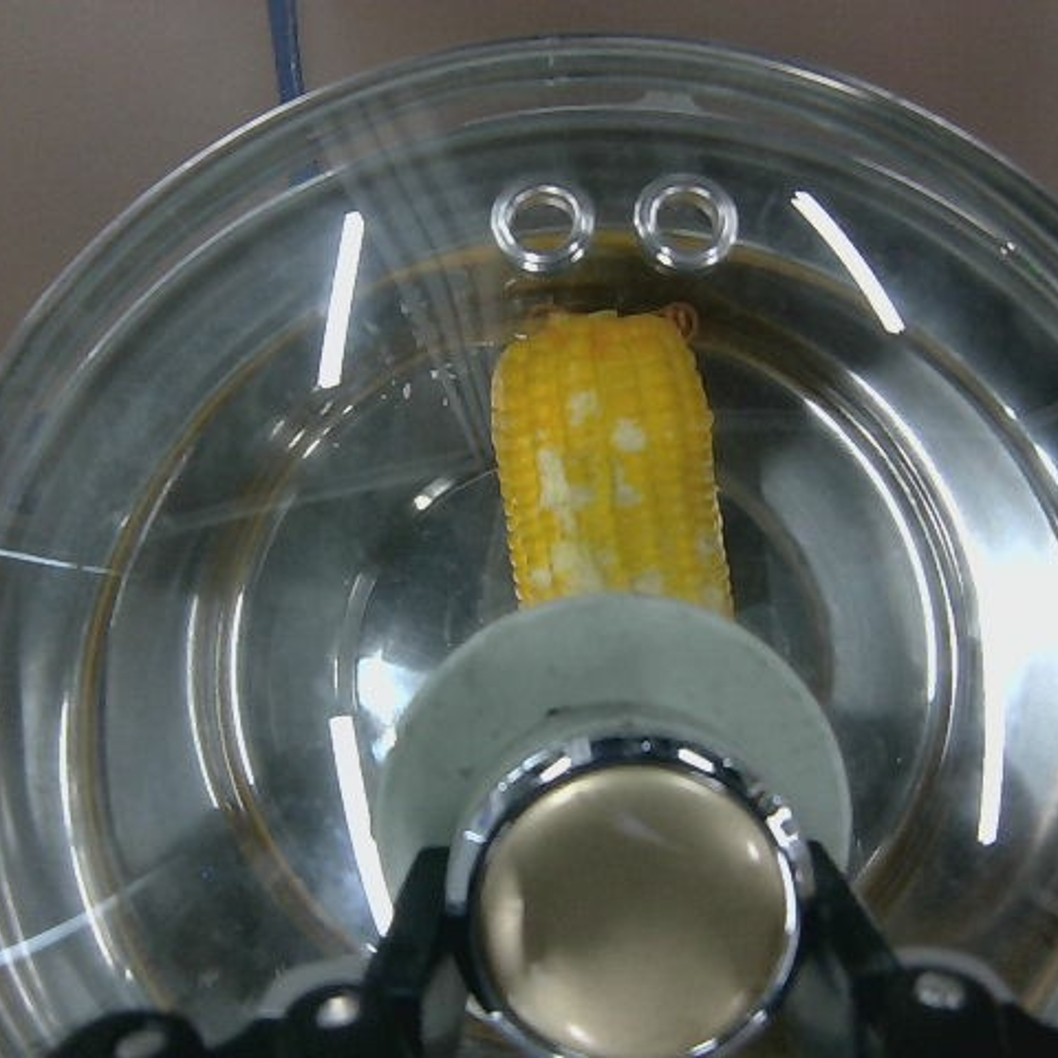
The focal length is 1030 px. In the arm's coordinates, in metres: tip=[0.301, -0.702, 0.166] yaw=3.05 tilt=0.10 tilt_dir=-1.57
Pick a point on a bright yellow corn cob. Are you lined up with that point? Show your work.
Bright yellow corn cob: pixel (602, 419)
Going straight down, the gripper lands at: (615, 898)
Offset right in the image ~ 0.003 m
Offset up in the image ~ 0.082 m
Image right, in the arm's axes = (cos(yaw), sin(yaw)) = (cos(3.05), sin(3.05)) = (-0.996, 0.091)
Image up, in the arm's axes = (-sin(yaw), cos(yaw)) = (-0.091, -0.996)
Move = offset right * image right + offset up * image up = 0.003 * (-0.996, 0.091) + 0.082 * (-0.091, -0.996) = (-0.010, -0.081) m
Goal = tip + move = (0.301, -0.702) + (-0.010, -0.081) = (0.291, -0.783) m
Length of the move = sqrt((-0.010)**2 + (-0.081)**2) = 0.082 m
Lined up (within 0.02 m)? 0.082 >= 0.02, so no
